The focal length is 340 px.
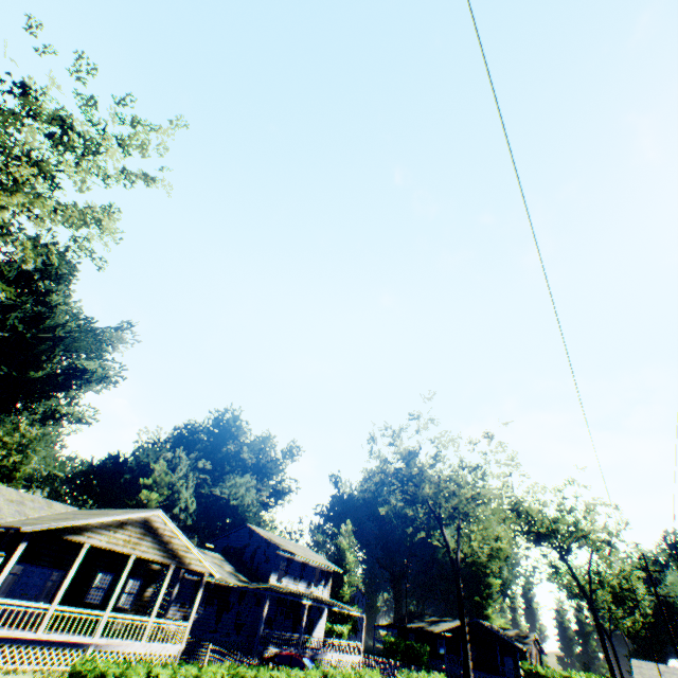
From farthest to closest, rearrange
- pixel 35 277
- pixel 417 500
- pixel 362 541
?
pixel 362 541, pixel 35 277, pixel 417 500

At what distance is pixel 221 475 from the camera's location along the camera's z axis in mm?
53469

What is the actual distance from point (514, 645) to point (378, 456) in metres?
32.9

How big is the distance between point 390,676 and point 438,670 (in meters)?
27.2

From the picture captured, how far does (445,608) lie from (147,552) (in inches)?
3154

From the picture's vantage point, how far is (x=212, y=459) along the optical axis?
5422 cm

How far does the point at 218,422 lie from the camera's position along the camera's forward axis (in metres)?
58.7

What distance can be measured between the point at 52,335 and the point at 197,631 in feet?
112

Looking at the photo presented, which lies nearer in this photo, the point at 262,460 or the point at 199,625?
the point at 199,625

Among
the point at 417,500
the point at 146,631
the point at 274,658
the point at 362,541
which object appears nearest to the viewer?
the point at 146,631

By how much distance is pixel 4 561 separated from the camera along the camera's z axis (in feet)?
55.3

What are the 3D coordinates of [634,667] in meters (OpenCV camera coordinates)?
(39.49, 44.03, 45.38)

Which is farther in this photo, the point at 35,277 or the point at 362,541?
the point at 362,541

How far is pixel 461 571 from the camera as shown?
230ft

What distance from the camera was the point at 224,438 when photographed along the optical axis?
60188mm

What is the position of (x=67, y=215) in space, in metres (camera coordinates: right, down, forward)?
(-9.44, -4.29, 11.77)

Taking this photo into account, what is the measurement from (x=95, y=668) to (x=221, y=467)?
54.4 m

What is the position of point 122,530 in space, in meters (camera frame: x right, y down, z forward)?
(-11.48, 10.14, 17.97)

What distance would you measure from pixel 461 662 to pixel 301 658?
4891 centimetres

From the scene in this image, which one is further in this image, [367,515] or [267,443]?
[367,515]

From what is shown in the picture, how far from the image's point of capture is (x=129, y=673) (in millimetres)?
8695

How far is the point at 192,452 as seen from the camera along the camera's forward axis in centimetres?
5262

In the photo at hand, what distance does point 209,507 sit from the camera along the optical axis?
5394 centimetres
